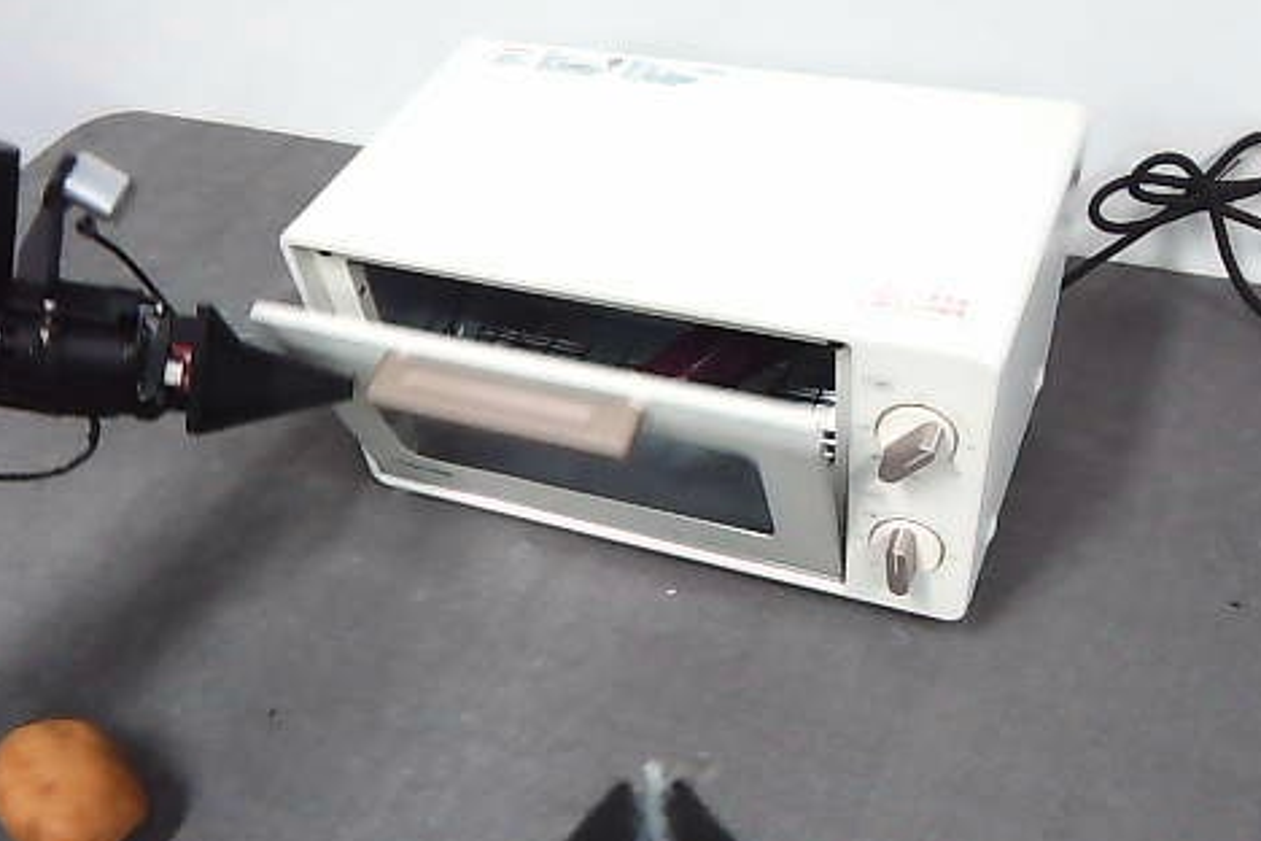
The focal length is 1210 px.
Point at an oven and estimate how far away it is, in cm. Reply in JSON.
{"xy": [688, 190], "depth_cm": 60.1}
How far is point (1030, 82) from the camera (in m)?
0.78
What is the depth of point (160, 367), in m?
0.56
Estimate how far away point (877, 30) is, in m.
0.80
